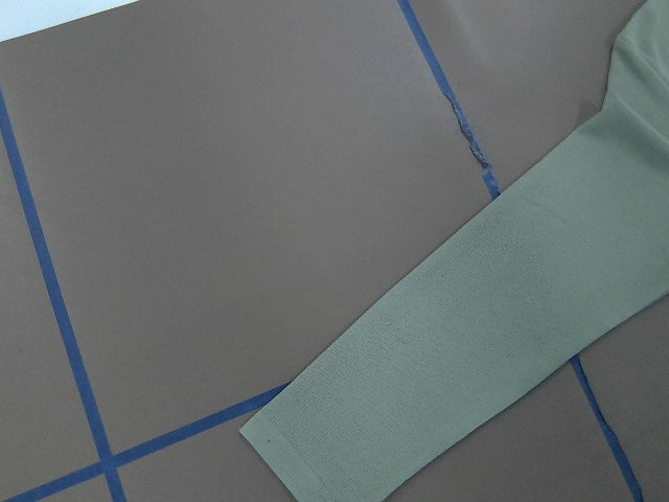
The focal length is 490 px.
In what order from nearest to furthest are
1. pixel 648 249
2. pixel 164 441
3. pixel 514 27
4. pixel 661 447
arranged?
pixel 164 441 < pixel 661 447 < pixel 648 249 < pixel 514 27

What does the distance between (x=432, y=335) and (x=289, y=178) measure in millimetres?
193

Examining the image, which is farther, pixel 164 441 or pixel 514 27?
pixel 514 27

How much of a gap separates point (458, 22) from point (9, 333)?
0.510 m

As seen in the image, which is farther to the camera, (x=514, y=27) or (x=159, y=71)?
(x=514, y=27)

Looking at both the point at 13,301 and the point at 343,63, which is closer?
the point at 13,301

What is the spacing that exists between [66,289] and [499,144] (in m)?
0.418

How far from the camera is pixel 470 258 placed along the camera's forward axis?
449 millimetres

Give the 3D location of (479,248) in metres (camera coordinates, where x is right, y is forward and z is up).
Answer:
(0.134, 0.451, 0.005)

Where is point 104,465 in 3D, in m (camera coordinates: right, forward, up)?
(-0.188, 0.395, -0.173)

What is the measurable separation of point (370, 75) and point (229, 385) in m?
0.319

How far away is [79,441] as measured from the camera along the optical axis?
0.397 meters

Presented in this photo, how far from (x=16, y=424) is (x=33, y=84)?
30.4 centimetres

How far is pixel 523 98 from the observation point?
0.484 meters

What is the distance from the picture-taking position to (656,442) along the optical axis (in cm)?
42.8

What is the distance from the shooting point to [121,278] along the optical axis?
0.424m

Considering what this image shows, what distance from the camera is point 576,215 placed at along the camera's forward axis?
464 mm

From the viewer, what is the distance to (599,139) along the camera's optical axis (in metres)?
0.481

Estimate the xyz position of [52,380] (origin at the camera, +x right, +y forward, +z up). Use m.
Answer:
(-0.235, 0.405, -0.105)

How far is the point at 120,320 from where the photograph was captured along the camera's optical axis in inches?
16.43

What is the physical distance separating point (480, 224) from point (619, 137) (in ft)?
0.570

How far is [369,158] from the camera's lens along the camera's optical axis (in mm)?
461

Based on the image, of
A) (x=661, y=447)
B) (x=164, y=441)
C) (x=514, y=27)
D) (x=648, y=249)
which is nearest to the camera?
(x=164, y=441)
